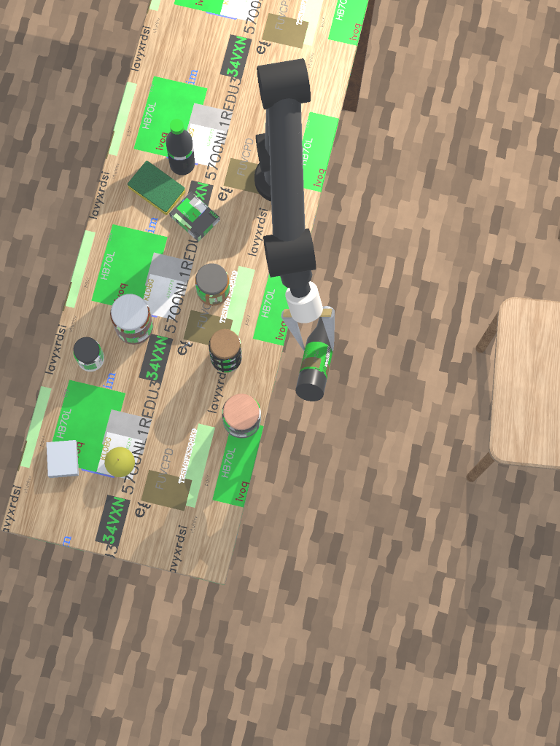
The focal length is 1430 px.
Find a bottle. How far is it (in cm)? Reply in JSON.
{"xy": [180, 148], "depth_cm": 319.6}
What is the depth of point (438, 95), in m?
4.317
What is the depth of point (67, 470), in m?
3.160
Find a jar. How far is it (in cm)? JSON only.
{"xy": [241, 416], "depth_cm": 311.4}
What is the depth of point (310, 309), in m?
2.915
